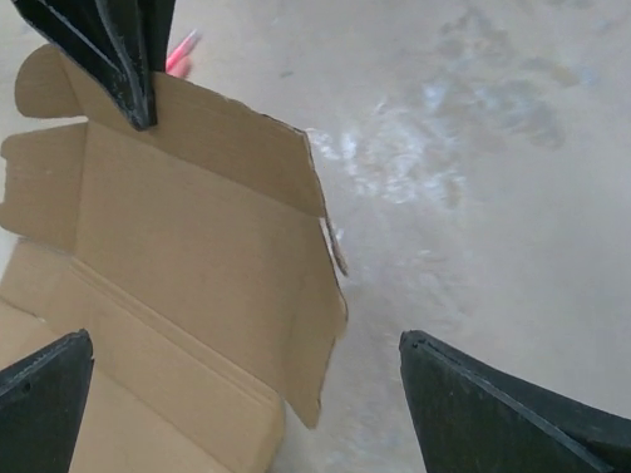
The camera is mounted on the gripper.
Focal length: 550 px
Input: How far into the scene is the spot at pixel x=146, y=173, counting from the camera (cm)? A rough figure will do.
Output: 29 centimetres
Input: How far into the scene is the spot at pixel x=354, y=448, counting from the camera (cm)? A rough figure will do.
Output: 31 centimetres
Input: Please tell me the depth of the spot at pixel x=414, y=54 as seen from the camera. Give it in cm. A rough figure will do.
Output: 41 centimetres
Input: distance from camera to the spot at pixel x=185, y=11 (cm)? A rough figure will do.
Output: 44 centimetres
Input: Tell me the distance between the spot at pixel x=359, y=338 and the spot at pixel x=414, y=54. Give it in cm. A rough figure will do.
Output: 22 centimetres
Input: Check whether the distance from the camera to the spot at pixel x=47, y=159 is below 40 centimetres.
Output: yes
